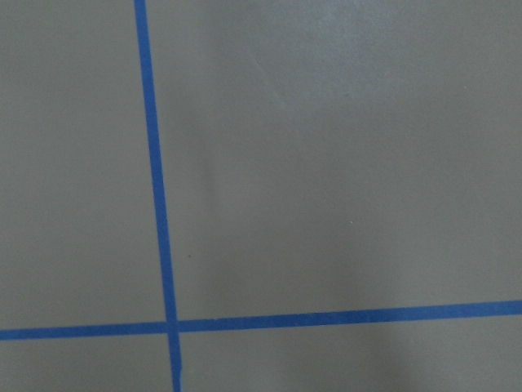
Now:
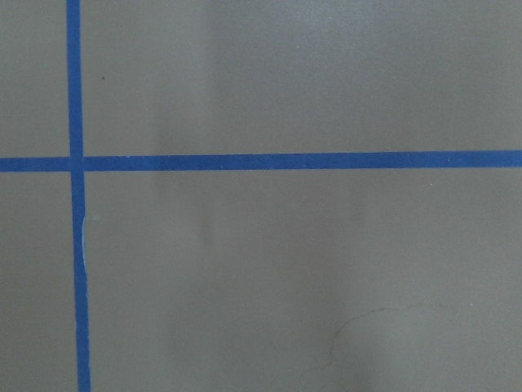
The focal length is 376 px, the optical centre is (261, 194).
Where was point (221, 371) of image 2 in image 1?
out of view
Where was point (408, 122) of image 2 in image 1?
[430, 254]
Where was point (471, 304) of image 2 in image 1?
out of view
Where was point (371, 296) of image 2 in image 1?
out of view
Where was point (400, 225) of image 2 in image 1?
[428, 345]
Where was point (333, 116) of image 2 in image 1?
[361, 249]
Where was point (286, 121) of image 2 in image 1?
[320, 253]
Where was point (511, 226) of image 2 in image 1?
out of view
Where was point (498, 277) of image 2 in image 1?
out of view
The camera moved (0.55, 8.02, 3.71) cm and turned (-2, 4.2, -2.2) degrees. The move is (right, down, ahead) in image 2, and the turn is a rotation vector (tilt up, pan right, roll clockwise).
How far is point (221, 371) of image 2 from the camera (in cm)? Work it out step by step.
Match in image 1: out of view, so can't triangulate
Depth by eye ~ 25.5 cm
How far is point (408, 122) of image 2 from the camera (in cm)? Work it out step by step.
Match in image 1: (430, 254)
Lens distortion: small
Corrected for the turn = (430, 254) rotated by (2, -4.2, 2.2) degrees = (395, 245)
Parallax in y = 245 - 122 = 123 px
Pixels from centre = 245 - 194 = 51 px
Depth = (focal length * move down - pixels from centre * move ahead) / parallax = (376 * 8.02 - 51 * 3.71) / 123 = (3015.52 - 189.21) / 123 = 2826.31 / 123 = 23.0 cm
